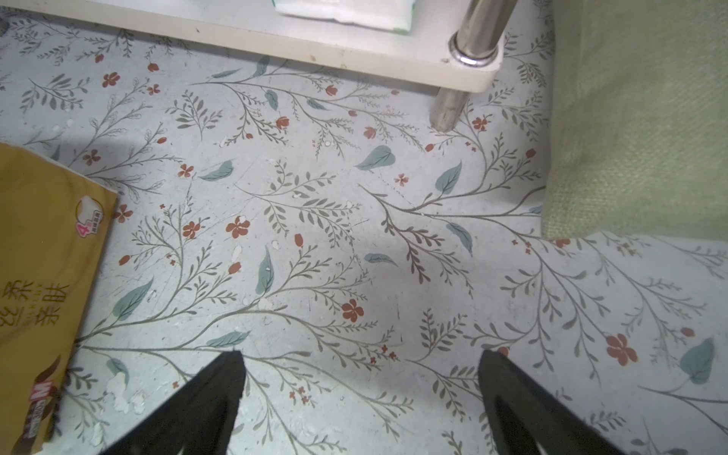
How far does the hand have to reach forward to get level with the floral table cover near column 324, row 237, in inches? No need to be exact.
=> 4 in.
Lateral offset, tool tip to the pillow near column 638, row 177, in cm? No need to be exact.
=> Right 12 cm.
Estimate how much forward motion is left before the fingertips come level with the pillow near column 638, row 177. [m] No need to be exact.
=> 0.05 m.
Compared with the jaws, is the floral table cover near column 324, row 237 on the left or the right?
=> Left.
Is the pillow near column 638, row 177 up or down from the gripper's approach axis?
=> Up.
